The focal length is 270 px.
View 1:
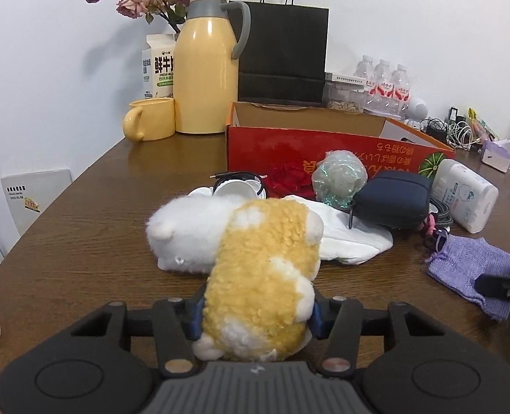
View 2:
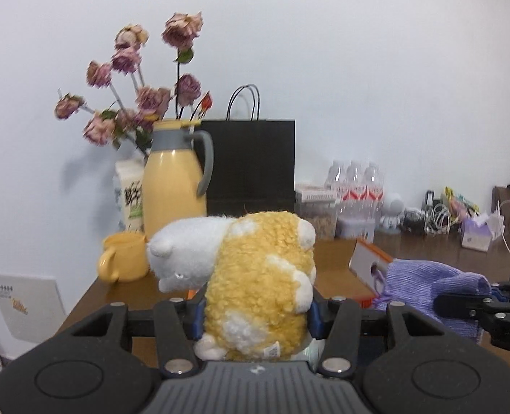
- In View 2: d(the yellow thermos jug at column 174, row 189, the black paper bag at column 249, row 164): 228 mm
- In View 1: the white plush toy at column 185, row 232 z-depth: 157 mm
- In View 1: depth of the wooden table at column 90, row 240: 217 mm
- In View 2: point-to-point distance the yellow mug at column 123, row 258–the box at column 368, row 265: 483 mm
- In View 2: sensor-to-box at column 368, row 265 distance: 482 mm
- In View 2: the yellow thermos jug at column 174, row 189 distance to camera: 505 mm
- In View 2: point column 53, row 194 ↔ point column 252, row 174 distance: 659 mm
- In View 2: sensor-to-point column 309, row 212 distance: 691 mm
